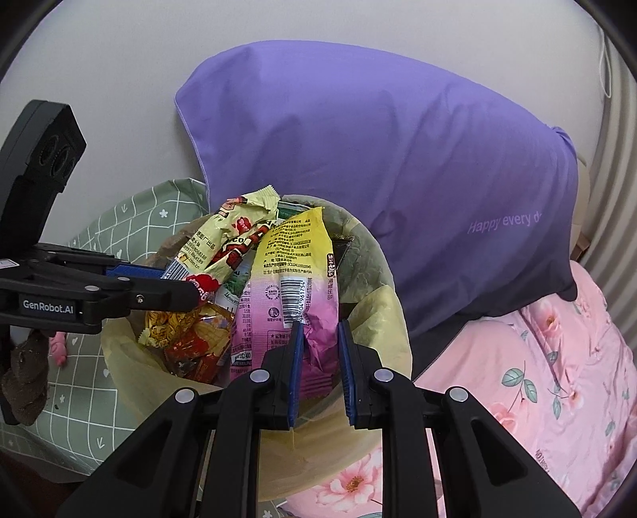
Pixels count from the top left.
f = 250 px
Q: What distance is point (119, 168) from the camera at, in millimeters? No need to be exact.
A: 307 millimeters
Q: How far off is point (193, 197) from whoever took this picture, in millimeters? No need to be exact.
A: 360 millimeters
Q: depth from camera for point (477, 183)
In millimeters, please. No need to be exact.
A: 337 millimeters
